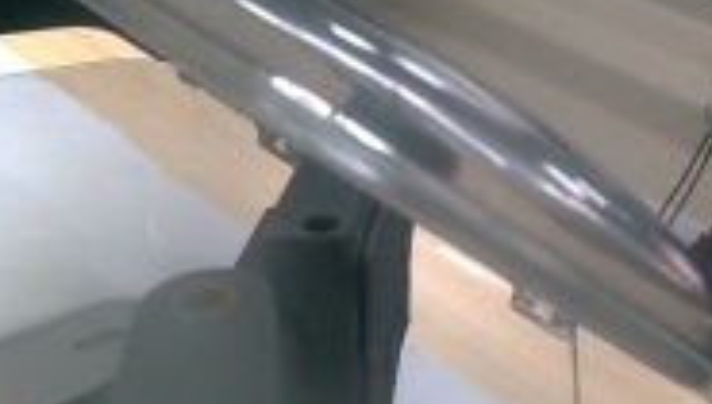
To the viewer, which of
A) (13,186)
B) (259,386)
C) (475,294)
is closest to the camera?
(259,386)

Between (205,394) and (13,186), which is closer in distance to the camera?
(205,394)

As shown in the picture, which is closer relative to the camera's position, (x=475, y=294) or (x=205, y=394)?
(x=205, y=394)

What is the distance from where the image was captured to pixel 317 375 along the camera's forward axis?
8.0cm

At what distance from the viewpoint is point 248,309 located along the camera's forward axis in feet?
0.228

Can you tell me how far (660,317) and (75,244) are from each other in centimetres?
27.2

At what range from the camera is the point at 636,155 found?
1.411 meters

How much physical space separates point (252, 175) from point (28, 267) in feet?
0.285

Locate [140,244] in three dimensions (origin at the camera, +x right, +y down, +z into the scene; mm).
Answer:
(-78, 15, 334)

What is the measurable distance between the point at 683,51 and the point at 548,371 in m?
1.210

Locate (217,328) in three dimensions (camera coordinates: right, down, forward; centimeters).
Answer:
(-1.0, 0.9, 6.7)

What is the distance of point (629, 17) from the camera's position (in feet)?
4.381

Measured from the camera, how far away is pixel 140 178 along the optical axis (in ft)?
1.036

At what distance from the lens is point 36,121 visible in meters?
0.282

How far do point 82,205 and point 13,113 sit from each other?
0.045 m

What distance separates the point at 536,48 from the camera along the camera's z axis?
1477 millimetres

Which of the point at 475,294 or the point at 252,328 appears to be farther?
the point at 475,294

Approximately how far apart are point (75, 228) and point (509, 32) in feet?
4.231

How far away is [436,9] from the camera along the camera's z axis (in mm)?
1599

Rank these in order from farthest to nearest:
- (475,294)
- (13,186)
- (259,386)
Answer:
(13,186), (475,294), (259,386)

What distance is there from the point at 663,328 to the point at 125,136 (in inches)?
9.98

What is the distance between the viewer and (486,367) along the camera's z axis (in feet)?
0.760

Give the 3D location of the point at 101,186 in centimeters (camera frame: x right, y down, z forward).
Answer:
(-8.6, -0.7, 30.9)
